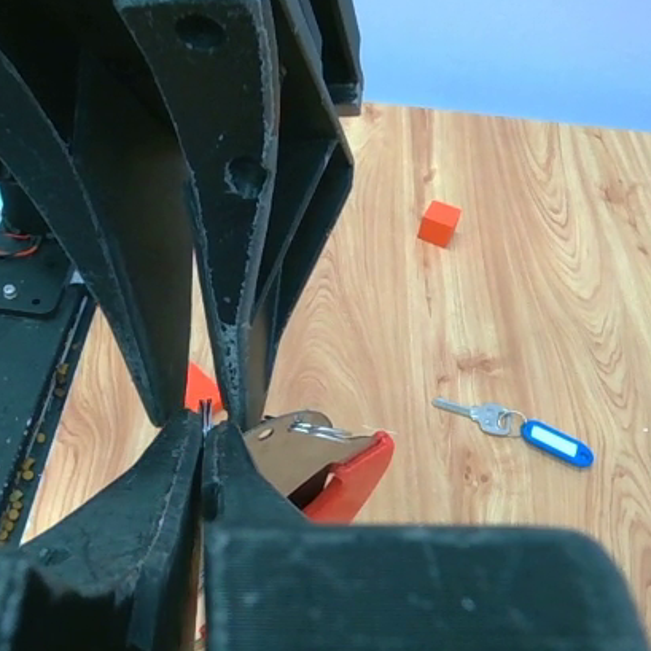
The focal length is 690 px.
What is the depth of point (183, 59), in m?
0.105
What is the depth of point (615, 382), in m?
0.491
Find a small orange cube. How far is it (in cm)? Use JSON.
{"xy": [440, 223], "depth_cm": 55.7}
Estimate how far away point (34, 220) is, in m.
0.535
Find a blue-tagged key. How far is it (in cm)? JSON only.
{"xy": [495, 419], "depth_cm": 46.7}
